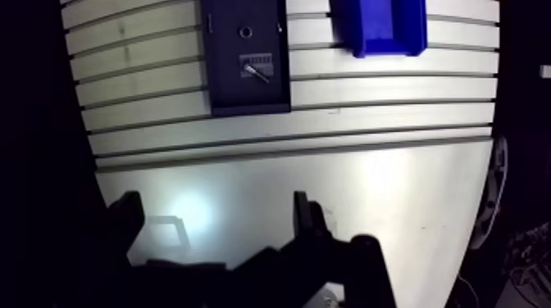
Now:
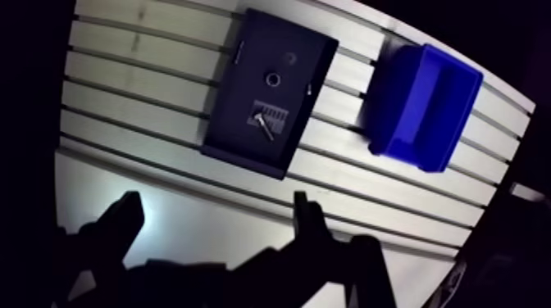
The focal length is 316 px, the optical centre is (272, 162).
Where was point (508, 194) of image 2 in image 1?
[539, 77]
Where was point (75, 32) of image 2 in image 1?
[76, 68]
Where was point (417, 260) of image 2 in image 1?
[453, 149]
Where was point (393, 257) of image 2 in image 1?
[428, 151]
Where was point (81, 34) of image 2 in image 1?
[81, 68]
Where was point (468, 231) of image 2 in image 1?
[491, 104]
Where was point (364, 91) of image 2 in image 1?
[328, 10]
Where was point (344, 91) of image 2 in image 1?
[311, 17]
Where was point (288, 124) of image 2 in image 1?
[276, 64]
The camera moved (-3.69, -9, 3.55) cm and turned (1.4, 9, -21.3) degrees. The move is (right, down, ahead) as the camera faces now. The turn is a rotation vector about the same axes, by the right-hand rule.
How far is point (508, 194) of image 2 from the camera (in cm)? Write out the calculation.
Same point in image 1: (539, 77)
Lens distortion: too large to triangulate
Estimated depth ~ 149.6 cm
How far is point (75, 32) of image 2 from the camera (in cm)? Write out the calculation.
Same point in image 1: (76, 68)
Lens distortion: too large to triangulate
Estimated depth ~ 38.4 cm
